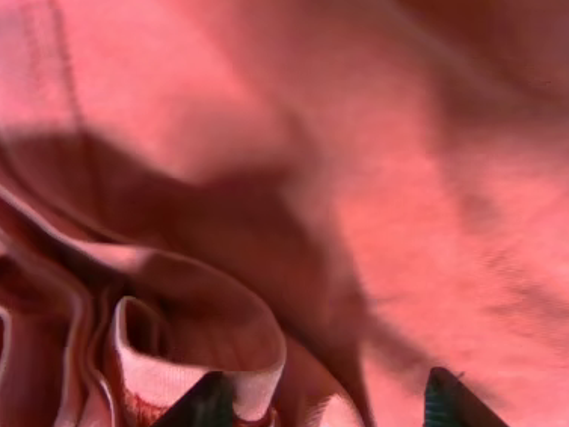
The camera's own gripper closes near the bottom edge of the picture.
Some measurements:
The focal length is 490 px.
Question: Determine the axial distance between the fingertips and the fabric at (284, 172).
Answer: 6.6 cm.

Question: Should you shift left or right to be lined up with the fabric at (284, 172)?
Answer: Left.

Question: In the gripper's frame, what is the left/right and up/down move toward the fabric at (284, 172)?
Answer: 1.2 cm to the left / 2.7 cm up.

